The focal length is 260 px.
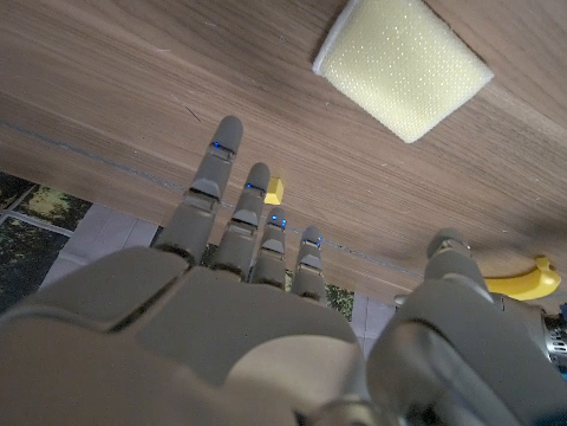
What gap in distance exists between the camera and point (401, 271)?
0.58m

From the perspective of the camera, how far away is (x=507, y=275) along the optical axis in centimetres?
43.5

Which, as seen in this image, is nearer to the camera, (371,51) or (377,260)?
(371,51)

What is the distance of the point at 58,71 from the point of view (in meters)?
0.37

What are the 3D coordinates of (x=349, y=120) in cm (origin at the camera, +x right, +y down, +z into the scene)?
(6.8, -8.8, 26.7)

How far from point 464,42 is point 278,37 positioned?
139 millimetres

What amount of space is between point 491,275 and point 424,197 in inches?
10.72

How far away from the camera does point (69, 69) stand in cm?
35.5

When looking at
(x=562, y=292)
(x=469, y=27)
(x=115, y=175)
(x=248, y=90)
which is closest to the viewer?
(x=469, y=27)

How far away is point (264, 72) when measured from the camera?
10.06 inches

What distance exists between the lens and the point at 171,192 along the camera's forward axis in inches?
24.02

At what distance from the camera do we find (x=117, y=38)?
28.3 cm

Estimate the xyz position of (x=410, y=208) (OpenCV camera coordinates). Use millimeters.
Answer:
(184, -5, 362)

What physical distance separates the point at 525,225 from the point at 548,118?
17.4cm

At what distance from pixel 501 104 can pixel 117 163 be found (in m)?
0.62

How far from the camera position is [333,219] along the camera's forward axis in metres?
0.47

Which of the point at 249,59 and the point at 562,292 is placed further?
the point at 562,292

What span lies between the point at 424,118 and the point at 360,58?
71 mm

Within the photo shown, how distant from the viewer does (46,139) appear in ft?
1.87

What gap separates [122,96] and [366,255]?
491 millimetres

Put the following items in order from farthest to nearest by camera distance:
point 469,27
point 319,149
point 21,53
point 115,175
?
point 115,175 → point 21,53 → point 319,149 → point 469,27

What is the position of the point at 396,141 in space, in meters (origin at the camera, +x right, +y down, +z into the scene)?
(0.120, -0.070, 0.269)
